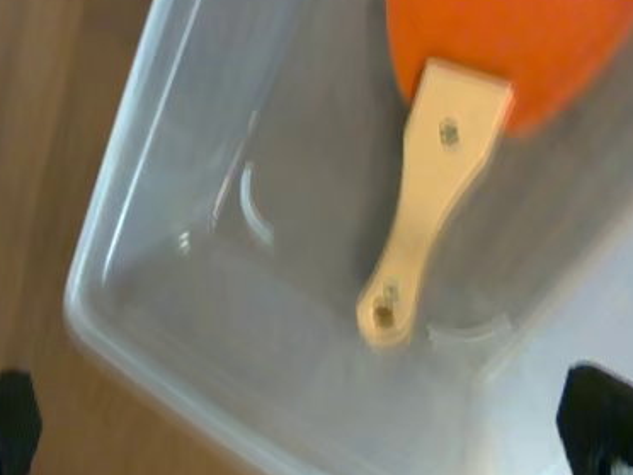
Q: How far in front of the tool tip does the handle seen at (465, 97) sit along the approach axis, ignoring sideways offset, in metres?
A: 0.141 m
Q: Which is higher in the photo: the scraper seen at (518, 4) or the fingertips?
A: The scraper seen at (518, 4)
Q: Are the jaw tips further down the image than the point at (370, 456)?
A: No
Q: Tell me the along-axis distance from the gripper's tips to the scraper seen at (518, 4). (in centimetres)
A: 14.7 cm
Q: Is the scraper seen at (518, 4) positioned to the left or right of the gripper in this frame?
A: Right
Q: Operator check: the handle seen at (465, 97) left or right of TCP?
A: Right
